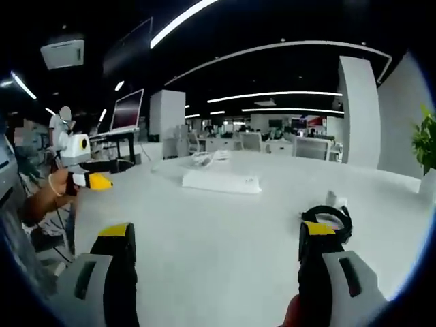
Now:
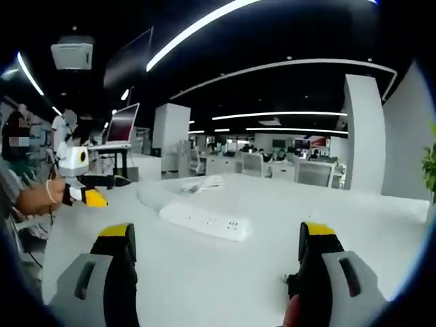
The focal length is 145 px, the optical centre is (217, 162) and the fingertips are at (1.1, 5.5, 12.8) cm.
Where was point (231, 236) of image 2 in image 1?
[248, 190]
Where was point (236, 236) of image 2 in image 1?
[252, 189]
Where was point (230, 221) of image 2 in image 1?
[246, 178]
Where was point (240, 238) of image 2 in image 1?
[256, 191]
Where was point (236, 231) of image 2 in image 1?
[251, 185]
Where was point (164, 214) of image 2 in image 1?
[186, 180]
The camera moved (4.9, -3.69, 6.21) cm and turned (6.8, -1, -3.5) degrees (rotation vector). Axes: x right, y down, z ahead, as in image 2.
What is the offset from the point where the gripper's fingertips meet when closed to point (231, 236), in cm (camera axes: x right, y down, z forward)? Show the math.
Match in image 1: (248, 190)
Lens distortion: too large to triangulate
Depth ≈ 26.4 cm
Right of the camera ≈ 2.9 cm
Down from the camera ≈ 14.9 cm
Offset = (right, down, depth) - fingertips = (2.9, 14.9, 26.4) - (1.1, 5.5, 12.8) = (1.8, 9.4, 13.6) cm
If I closed now, would that point be between the fingertips? no
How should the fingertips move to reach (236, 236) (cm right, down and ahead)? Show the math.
Match in image 1: (252, 189)
Lens distortion: too large to triangulate
Depth ≈ 26.4 cm
Right of the camera ≈ 3.8 cm
Down from the camera ≈ 14.9 cm
Offset = (right, down, depth) - fingertips = (3.8, 14.9, 26.4) - (1.1, 5.5, 12.8) = (2.7, 9.4, 13.6) cm
If I closed now, would that point be between the fingertips? no
